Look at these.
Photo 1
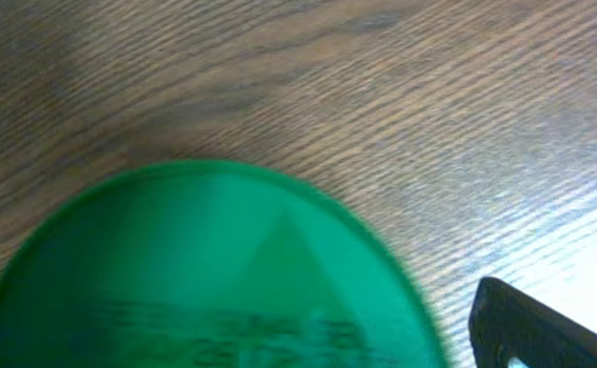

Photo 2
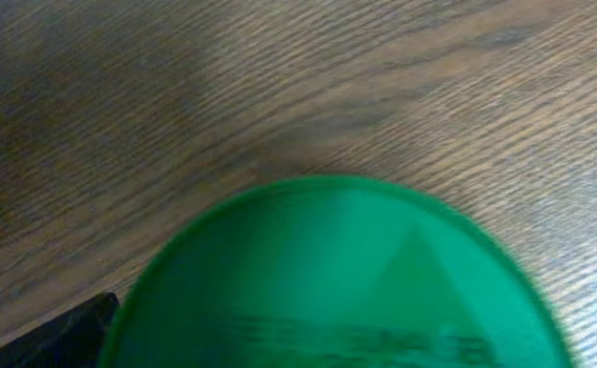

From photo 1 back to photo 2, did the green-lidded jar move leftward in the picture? No.
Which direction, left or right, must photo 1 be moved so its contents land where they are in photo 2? Right.
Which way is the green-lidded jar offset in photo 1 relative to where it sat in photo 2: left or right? Left.
